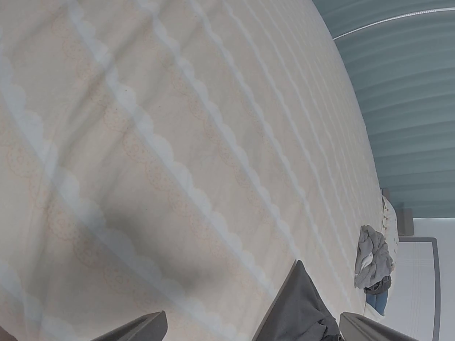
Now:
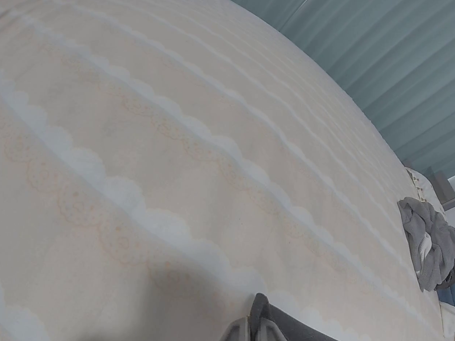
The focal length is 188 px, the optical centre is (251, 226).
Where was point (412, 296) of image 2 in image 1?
[347, 285]
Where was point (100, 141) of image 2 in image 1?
[269, 184]
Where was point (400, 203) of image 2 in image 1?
[362, 227]
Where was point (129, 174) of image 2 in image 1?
[277, 204]
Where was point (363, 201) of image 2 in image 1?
[340, 224]
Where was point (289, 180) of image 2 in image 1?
[315, 211]
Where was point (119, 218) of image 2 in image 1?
[274, 222]
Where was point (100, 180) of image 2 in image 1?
[270, 205]
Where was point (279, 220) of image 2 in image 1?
[308, 229]
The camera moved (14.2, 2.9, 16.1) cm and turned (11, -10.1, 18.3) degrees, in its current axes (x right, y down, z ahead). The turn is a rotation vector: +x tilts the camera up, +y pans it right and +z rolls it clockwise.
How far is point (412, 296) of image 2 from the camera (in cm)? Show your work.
Same point in image 1: (347, 285)
Lens distortion: too large to triangulate
Depth ≈ 26.3 cm
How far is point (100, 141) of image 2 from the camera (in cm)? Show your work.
Same point in image 1: (269, 184)
Lens distortion: too large to triangulate
Depth ≈ 8.4 cm
